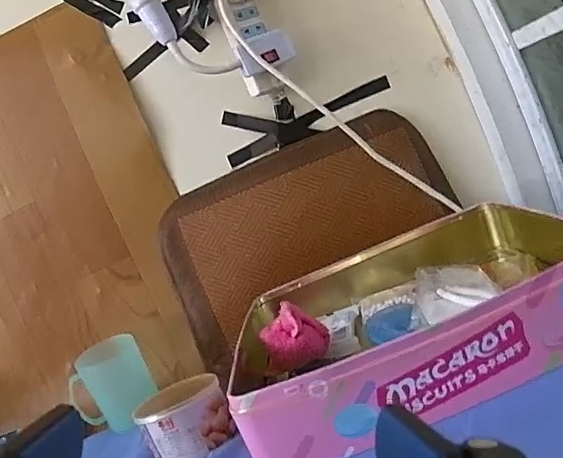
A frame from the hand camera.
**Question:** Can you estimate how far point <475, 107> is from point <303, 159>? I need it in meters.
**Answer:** About 0.249 m apart.

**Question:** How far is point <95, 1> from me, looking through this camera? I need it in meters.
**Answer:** Approximately 0.689 m.

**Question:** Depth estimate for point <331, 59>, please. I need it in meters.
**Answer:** 0.721 m.

